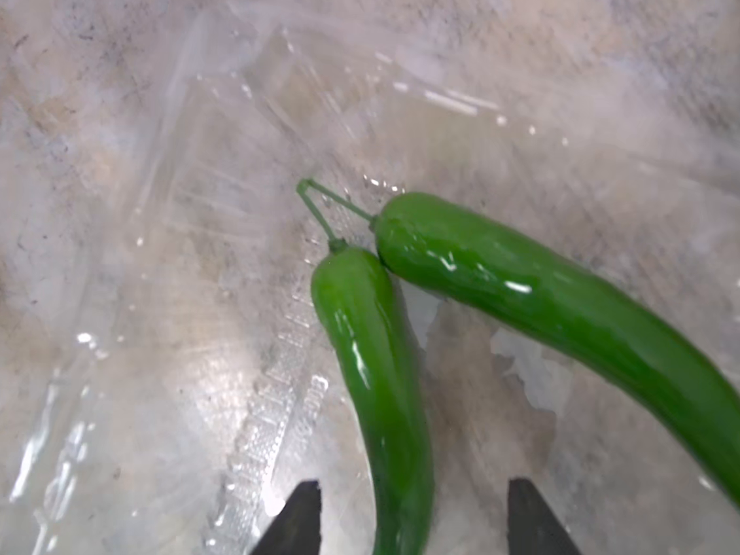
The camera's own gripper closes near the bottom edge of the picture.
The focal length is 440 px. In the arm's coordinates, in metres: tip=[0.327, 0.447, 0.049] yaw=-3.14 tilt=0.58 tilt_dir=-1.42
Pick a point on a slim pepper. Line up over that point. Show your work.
Slim pepper: pixel (385, 377)
Spot straight below the gripper: (416, 508)
Gap right in the picture ≈ -0.006 m
Gap up in the picture ≈ 0.027 m
Picture right, in the arm's axes = (cos(yaw), sin(yaw)) = (cos(-3.14), sin(-3.14)) = (-1.000, -0.002)
Picture up, in the arm's axes = (-sin(yaw), cos(yaw)) = (0.002, -1.000)
Move = gap right × picture right + gap up × picture up = -0.006 × (-1.000, -0.002) + 0.027 × (0.002, -1.000) = (0.006, -0.027) m
New position = tip + move = (0.327, 0.447) + (0.006, -0.027) = (0.333, 0.420) m
Distance to move = √(0.006² + (-0.027)²) = 0.028 m
Already lined up (within 0.02 m)? 0.028 ≥ 0.02, so no
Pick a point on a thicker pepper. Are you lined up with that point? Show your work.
Thicker pepper: pixel (602, 321)
Spot straight below the gripper: (416, 508)
Gap right in the picture ≈ 0.037 m
Gap up in the picture ≈ 0.039 m
Picture right, in the arm's axes = (cos(yaw), sin(yaw)) = (cos(-3.14), sin(-3.14)) = (-1.000, -0.002)
Picture up, in the arm's axes = (-sin(yaw), cos(yaw)) = (0.002, -1.000)
Move = gap right × picture right + gap up × picture up = 0.037 × (-1.000, -0.002) + 0.039 × (0.002, -1.000) = (-0.037, -0.039) m
New position = tip + move = (0.327, 0.447) + (-0.037, -0.039) = (0.290, 0.408) m
Distance to move = √((-0.037)² + (-0.039)²) = 0.054 m
Lined up (within 0.02 m)? 0.054 ≥ 0.02, so no
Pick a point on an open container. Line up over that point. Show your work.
Open container: pixel (235, 111)
Spot straight below the gripper: (416, 508)
Gap right in the picture ≈ -0.060 m
Gap up in the picture ≈ 0.098 m
Picture right, in the arm's axes = (cos(yaw), sin(yaw)) = (cos(-3.14), sin(-3.14)) = (-1.000, -0.002)
Picture up, in the arm's axes = (-sin(yaw), cos(yaw)) = (0.002, -1.000)
Move = gap right × picture right + gap up × picture up = -0.060 × (-1.000, -0.002) + 0.098 × (0.002, -1.000) = (0.060, -0.098) m
New position = tip + move = (0.327, 0.447) + (0.060, -0.098) = (0.387, 0.349) m
Distance to move = √(0.060² + (-0.098)²) = 0.115 m
Already lined up (within 0.02 m)? 0.115 ≥ 0.02, so no
